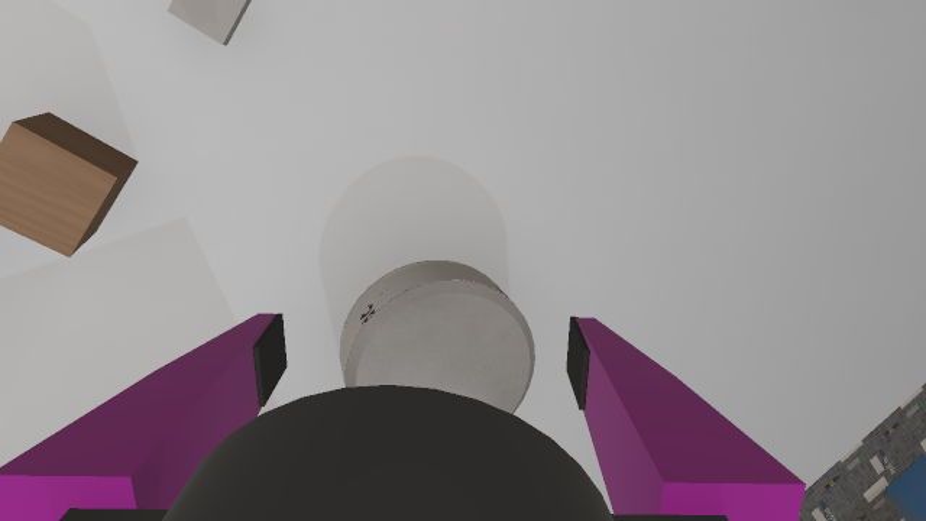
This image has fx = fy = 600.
the block @ (x=58, y=181) L/R of the jaws: left
the cube @ (x=211, y=16) horizontal side vs hand: left
sideways move to the spot at (x=96, y=201): 11 cm to the left
